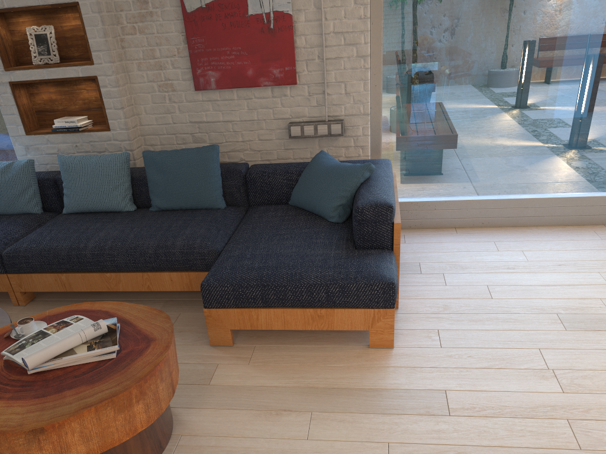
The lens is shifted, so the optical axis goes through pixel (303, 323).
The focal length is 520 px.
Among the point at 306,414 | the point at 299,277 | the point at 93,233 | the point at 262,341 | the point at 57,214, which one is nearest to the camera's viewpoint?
the point at 306,414

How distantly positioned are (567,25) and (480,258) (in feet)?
5.19

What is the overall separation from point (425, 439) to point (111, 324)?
1375 millimetres

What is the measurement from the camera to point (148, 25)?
11.7 ft

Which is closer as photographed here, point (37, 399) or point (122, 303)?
point (37, 399)

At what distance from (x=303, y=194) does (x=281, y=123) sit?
804 millimetres

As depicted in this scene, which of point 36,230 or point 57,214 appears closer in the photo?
point 36,230

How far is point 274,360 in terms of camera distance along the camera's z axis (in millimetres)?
2680

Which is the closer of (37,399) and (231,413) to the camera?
(37,399)

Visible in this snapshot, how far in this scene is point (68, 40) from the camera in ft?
12.1

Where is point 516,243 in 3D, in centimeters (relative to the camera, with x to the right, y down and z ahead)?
(155, -57, 374)

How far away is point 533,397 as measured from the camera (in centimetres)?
229

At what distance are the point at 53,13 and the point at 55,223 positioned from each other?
1481mm

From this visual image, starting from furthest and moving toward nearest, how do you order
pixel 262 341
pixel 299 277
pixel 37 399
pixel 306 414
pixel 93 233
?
pixel 93 233, pixel 262 341, pixel 299 277, pixel 306 414, pixel 37 399

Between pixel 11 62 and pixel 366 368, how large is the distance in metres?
3.41

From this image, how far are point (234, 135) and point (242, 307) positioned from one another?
1.80 meters

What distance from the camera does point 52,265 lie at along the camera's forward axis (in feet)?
10.5

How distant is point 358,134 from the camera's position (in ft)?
12.4

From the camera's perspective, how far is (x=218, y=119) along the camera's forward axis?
384 cm

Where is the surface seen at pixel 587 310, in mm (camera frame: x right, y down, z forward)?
(1591, -70, 2887)

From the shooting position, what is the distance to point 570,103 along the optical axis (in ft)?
11.8

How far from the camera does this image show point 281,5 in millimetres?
3382

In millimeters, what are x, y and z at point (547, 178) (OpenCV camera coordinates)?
(1825, -1080, 3858)
